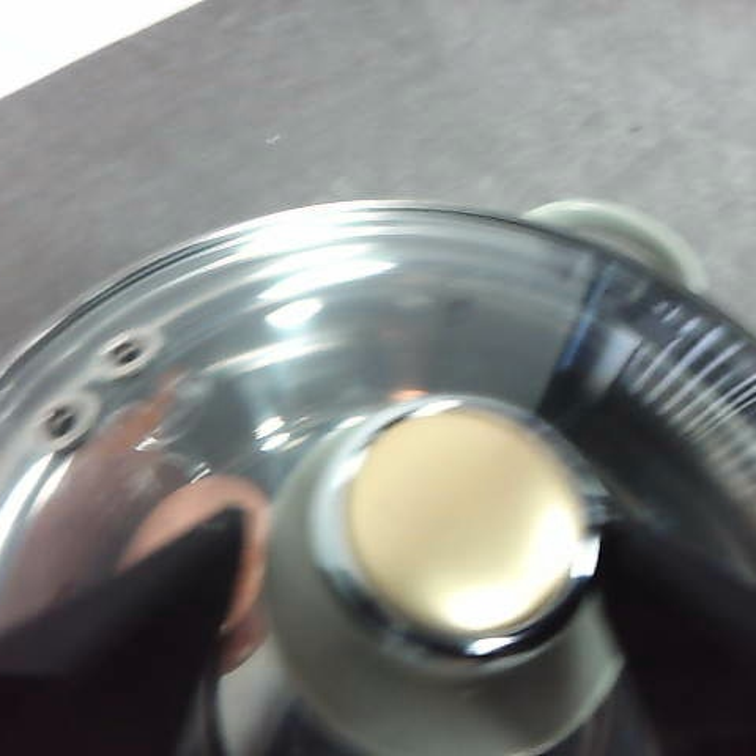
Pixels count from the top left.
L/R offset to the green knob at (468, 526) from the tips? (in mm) Looks like 9 millimeters to the right.
